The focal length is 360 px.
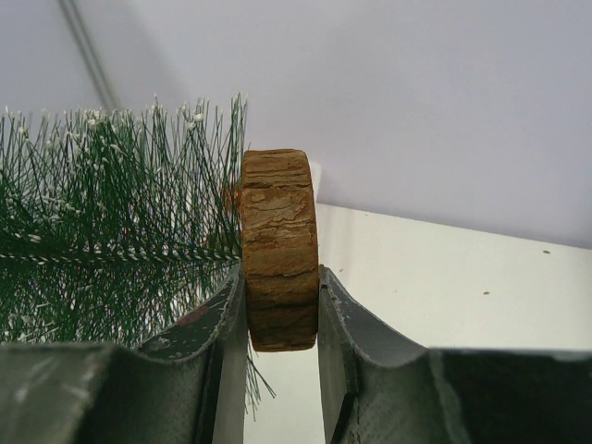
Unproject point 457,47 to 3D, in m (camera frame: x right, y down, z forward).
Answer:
(0.263, -0.289, 0.584)

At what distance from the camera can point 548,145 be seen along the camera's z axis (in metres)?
0.616

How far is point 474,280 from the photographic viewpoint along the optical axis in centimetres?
65.9

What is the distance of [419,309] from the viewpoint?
62.2 centimetres

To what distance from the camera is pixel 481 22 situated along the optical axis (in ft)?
1.809

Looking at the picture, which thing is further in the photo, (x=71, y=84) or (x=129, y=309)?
(x=71, y=84)

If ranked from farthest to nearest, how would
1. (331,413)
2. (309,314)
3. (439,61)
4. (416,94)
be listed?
(416,94) > (439,61) > (309,314) > (331,413)

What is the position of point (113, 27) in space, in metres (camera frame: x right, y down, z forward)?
(-0.423, -0.458, 0.829)

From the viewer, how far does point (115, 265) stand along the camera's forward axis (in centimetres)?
16.3

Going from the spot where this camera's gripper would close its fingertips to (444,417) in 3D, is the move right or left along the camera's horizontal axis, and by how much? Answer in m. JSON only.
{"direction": "right", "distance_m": 0.018}

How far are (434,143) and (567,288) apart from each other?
0.346 metres

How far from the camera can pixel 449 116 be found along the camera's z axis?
0.654m

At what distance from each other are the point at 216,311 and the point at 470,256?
0.711 meters

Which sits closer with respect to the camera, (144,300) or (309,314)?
(309,314)

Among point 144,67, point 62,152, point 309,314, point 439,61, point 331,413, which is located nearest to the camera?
point 331,413

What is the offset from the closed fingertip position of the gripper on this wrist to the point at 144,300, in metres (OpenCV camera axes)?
(-0.066, 0.014, 0.017)

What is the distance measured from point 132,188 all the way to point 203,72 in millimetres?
741

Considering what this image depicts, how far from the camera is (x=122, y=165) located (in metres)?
0.155

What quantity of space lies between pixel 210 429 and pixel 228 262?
0.103m

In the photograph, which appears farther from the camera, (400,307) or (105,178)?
(400,307)

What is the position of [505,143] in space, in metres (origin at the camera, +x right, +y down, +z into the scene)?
(0.376, -0.146, 0.644)

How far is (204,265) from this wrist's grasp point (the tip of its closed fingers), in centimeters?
4.2

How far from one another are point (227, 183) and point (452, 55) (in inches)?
22.90

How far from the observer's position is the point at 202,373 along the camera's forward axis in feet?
0.194

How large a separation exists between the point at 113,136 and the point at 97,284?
67mm

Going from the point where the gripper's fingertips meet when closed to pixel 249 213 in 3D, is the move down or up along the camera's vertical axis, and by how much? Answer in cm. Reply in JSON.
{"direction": "up", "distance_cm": 2.4}

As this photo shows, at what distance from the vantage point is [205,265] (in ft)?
0.546
